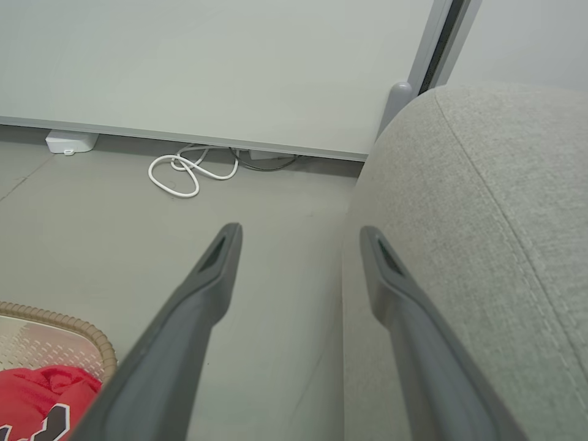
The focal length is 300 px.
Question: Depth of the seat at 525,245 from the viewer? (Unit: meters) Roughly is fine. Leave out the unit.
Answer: 0.14

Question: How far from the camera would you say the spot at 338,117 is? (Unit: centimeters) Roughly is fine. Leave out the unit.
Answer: 61

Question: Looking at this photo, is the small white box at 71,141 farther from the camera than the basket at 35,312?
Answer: Yes.

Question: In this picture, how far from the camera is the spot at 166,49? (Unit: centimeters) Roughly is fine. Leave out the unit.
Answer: 54

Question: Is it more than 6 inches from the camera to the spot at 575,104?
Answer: Yes.

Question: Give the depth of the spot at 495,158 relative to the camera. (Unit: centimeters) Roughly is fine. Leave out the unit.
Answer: 18

